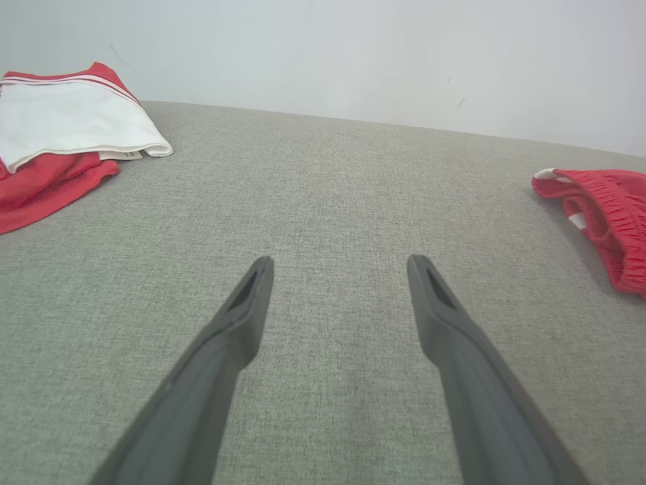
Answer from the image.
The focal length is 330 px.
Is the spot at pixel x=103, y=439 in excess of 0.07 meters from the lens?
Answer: Yes.
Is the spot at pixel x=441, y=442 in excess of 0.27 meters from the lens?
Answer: No.
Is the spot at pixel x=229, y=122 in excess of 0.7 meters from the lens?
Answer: No.
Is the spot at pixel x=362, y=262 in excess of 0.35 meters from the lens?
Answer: No.
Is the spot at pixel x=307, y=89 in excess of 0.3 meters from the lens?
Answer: Yes.
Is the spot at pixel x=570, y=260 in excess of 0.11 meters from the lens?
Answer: Yes.
